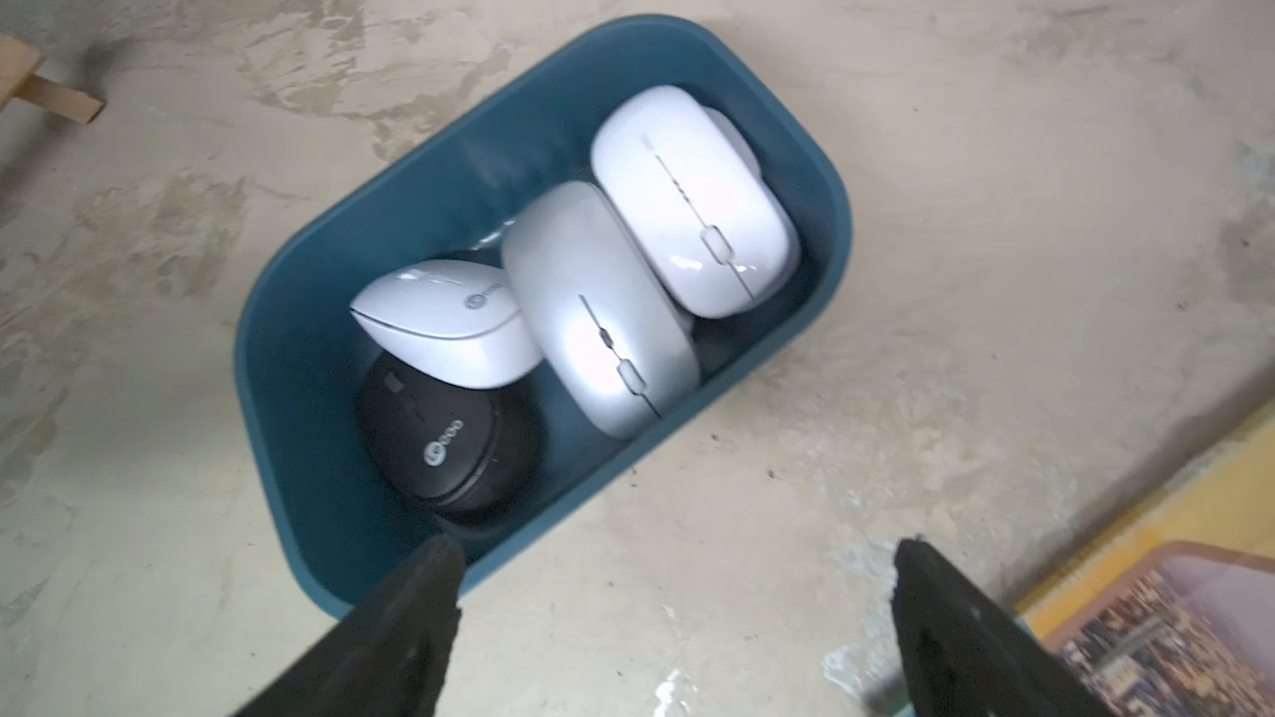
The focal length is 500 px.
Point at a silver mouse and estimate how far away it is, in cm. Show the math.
Pixel: (598, 307)
Endpoints: (540, 345), (654, 274)
Span in pixels = √((654 − 540)² + (345 − 274)²) = 134 px
Real span ≈ 5.7 cm
Depth = focal length × real span ÷ span in pixels = 500 × 5.7 ÷ 134 = 21.3 cm
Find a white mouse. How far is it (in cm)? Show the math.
Pixel: (706, 218)
Endpoints: (631, 98), (760, 301)
Span in pixels = √((760 − 631)² + (301 − 98)²) = 241 px
Real span ≈ 10.6 cm
Depth = focal length × real span ÷ span in pixels = 500 × 10.6 ÷ 241 = 22.0 cm
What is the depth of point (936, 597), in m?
0.080
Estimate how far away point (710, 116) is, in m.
0.228
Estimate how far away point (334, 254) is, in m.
0.237
